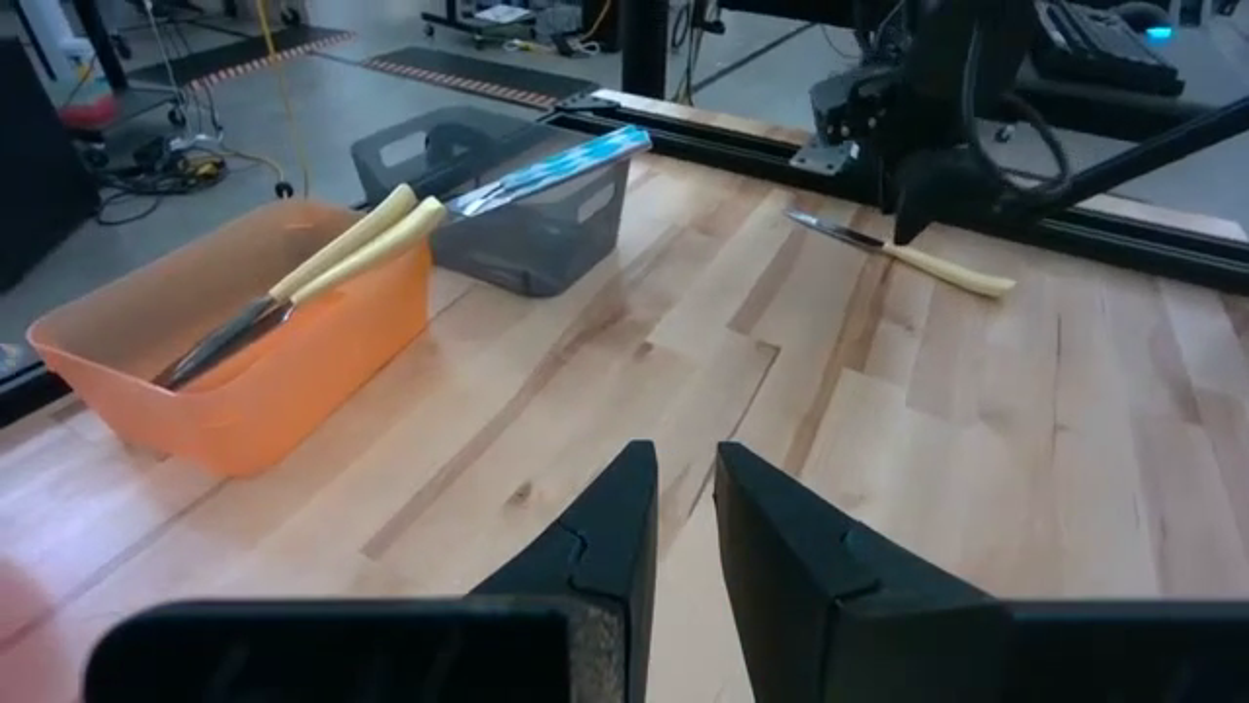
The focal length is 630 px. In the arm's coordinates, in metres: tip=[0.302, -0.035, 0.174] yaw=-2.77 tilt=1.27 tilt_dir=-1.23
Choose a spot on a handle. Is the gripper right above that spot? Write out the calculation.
Handle: pixel (397, 206)
Going straight down, the gripper lands: below the picture
Gap right in the picture ≈ -0.153 m
Gap up in the picture ≈ 0.307 m
Picture right, in the arm's axes = (cos(yaw), sin(yaw)) = (cos(-2.77), sin(-2.77)) = (-0.932, -0.363)
Picture up, in the arm's axes = (-sin(yaw), cos(yaw)) = (0.363, -0.932)
Move = gap right × picture right + gap up × picture up = -0.153 × (-0.932, -0.363) + 0.307 × (0.363, -0.932) = (0.254, -0.231) m
Target = tip + move = (0.302, -0.035) + (0.254, -0.231) = (0.556, -0.266) m
Distance to move = √(0.254² + (-0.231)²) = 0.343 m
Lined up (within 0.02 m)? 0.343 ≥ 0.02, so no
